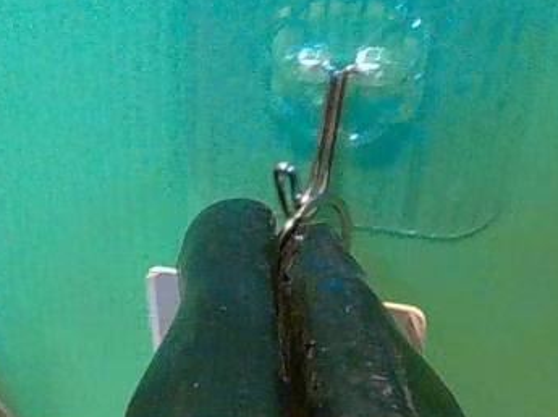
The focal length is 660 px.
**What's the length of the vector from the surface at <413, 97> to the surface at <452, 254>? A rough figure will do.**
0.03 metres

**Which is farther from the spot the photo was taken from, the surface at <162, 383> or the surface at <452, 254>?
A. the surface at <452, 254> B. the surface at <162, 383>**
A.

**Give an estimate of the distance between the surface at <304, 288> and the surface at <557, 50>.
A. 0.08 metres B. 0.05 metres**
B.

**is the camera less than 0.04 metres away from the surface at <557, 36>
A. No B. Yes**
A.

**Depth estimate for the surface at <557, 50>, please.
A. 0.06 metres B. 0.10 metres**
B.

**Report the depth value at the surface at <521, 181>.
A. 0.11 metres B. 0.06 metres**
A.

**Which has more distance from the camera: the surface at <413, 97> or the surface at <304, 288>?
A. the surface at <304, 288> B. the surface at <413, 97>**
B.

